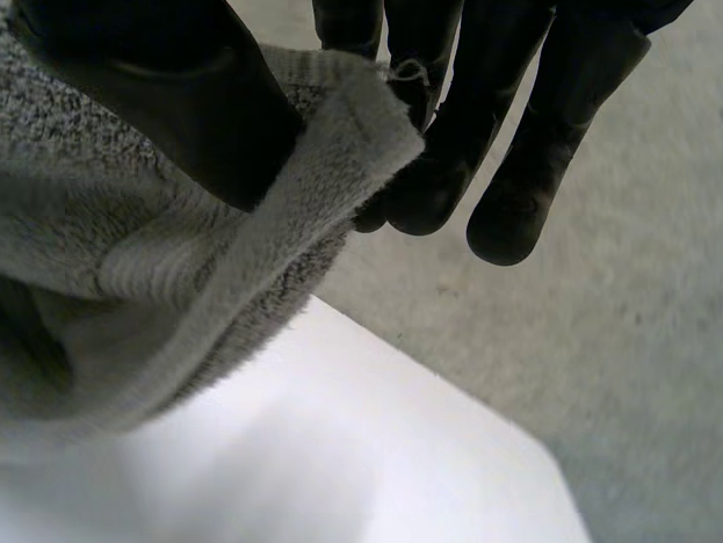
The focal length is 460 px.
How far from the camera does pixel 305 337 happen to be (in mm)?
517

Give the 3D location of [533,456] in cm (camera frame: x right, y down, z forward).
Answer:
(21.3, 23.0, 56.8)

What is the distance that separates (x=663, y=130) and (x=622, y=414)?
36.8 cm

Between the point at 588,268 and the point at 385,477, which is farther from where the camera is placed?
the point at 588,268

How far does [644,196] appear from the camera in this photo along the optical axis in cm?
57.0

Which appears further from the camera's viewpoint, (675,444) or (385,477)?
(675,444)

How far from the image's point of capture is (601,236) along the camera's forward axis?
585 millimetres

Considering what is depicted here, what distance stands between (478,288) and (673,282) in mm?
240

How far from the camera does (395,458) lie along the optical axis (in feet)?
1.29

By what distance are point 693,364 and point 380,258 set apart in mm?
425

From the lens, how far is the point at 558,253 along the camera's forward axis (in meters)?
0.60

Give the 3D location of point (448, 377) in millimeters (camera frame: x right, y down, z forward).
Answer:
(122, 149, 644)

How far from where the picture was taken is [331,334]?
1.858 ft

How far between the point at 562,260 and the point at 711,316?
0.19 m

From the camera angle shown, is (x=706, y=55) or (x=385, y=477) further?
(x=706, y=55)

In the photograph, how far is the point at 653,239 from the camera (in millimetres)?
574

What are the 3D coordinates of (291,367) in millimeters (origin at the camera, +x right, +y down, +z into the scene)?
(-67, 91, 438)

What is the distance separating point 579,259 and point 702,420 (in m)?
0.26

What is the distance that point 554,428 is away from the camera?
0.63 m

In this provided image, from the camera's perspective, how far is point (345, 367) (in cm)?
50.2

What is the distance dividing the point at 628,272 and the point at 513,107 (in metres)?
0.26
